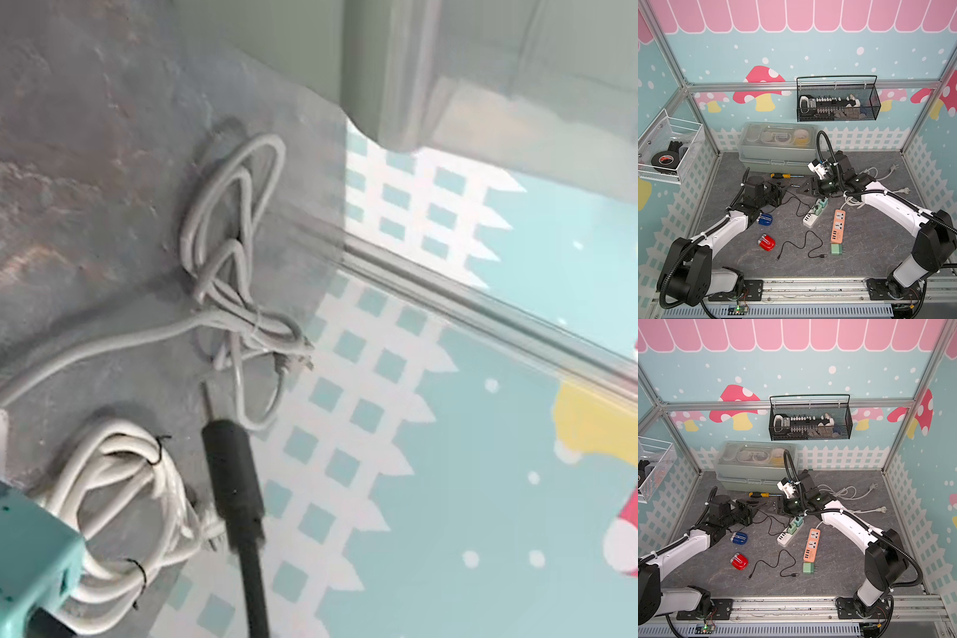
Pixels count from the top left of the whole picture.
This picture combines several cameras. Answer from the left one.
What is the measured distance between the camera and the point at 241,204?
493 mm

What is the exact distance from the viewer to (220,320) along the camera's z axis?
487 millimetres

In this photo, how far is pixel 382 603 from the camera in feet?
2.631

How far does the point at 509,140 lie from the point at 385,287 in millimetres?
641

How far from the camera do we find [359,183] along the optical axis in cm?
82.9

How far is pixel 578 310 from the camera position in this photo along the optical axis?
32.85 inches

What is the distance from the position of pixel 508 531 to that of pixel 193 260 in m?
0.516

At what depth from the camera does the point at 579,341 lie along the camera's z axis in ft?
2.883

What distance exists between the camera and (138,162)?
35.6cm

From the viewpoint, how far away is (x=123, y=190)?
0.352 metres

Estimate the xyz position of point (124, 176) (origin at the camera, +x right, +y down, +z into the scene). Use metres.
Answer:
(-0.089, -0.061, 0.349)

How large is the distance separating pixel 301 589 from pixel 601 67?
0.650m

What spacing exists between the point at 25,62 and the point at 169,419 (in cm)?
32.2

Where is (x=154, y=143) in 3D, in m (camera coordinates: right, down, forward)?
(-0.078, -0.079, 0.364)

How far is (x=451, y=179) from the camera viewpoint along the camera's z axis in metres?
0.756

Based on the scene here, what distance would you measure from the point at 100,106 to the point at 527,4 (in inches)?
6.53

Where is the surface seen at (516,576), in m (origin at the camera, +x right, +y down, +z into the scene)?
(0.191, 0.236, 0.811)

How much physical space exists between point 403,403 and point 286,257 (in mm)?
285
